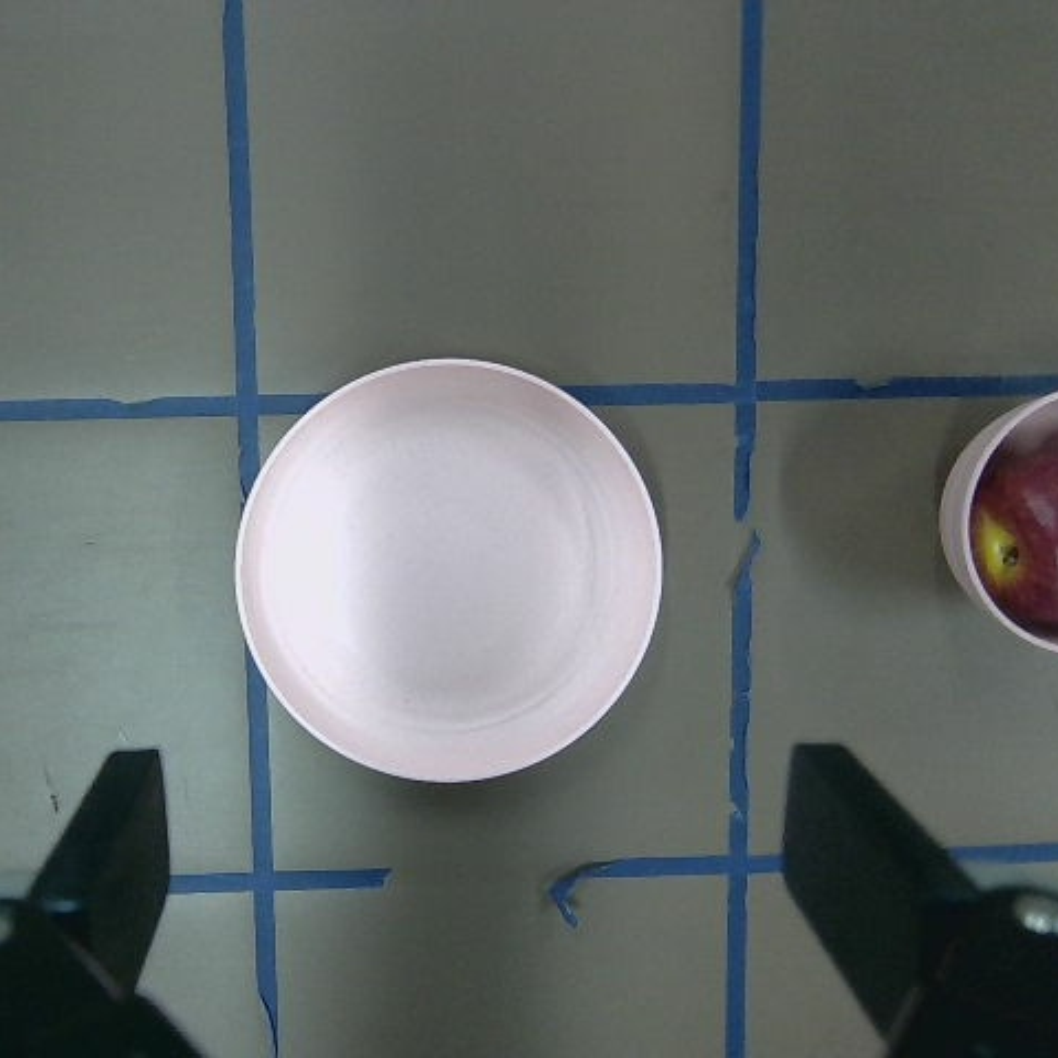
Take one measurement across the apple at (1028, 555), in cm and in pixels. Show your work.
Real size ≈ 7.7 cm
Opposite edges: (1028, 452), (1028, 624)
Size in the image = 624 - 452 = 172 px
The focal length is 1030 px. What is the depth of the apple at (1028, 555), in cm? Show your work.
Distance = focal length × real size / size in the image = 1030 × 7.7 / 172 = 46.1 cm
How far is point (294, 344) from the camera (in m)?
0.491
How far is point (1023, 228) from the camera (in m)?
0.492
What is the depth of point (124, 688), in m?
0.507
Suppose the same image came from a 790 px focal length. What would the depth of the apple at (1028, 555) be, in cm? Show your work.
Distance = focal length × real size / size in the image = 790 × 7.7 / 172 = 35.4 cm
